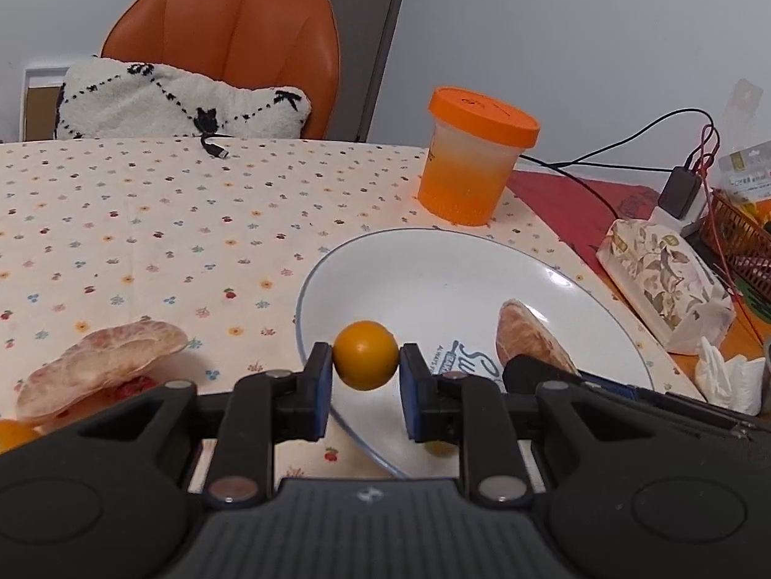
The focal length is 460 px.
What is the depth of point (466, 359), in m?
0.256
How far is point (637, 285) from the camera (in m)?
0.353
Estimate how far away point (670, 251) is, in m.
0.330
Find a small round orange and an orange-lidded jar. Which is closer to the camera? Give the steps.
Small round orange: at (365, 355), depth ≈ 14.4 cm
Orange-lidded jar: at (472, 170), depth ≈ 38.3 cm
Depths: 14.4 < 38.3
Closer to the camera: small round orange
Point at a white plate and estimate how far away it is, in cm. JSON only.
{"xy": [435, 278], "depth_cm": 29.5}
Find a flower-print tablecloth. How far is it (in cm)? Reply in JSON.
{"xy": [65, 228], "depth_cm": 27.0}
